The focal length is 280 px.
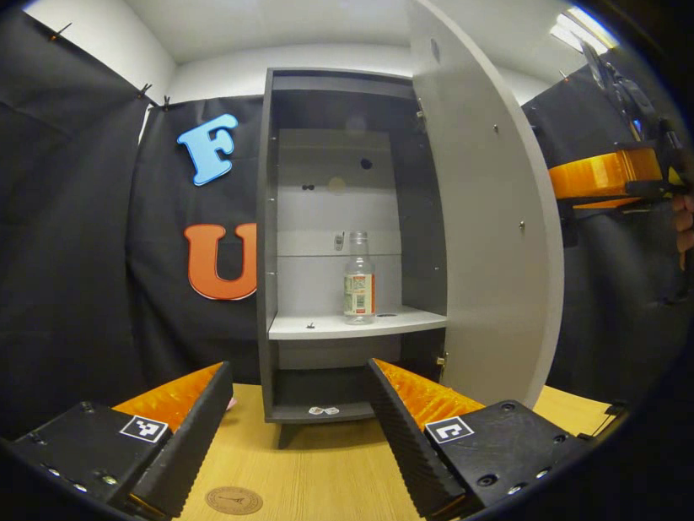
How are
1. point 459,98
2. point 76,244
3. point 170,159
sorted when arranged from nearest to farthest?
point 459,98 < point 76,244 < point 170,159

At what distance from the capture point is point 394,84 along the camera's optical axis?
0.513m

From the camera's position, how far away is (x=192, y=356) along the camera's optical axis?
2.572 ft

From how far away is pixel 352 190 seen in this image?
0.731 metres

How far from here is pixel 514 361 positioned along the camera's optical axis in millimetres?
295

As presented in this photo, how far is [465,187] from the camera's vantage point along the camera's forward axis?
16.55 inches

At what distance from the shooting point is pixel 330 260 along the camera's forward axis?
0.710 metres

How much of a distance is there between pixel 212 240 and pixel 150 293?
0.322 m

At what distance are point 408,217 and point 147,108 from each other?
116.8 cm

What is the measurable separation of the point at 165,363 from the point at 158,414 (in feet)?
3.207

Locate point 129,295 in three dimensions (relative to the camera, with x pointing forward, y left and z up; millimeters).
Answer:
(720, 758, -159)

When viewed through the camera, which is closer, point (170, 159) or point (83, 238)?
point (83, 238)

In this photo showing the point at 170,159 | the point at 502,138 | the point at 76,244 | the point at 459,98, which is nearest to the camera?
the point at 502,138

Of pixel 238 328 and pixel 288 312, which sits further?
pixel 238 328

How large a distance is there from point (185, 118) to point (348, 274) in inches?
40.94

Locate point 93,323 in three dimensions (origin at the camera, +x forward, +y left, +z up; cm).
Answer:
(55.4, 79.3, -25.4)

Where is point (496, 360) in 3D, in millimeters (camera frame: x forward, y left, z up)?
(335, -227, -168)

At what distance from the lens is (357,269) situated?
1.667 ft

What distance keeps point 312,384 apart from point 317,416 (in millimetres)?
153

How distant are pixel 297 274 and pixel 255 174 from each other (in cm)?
49.1

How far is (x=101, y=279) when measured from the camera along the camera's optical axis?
1.988 feet

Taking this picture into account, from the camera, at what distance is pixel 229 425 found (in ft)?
1.750
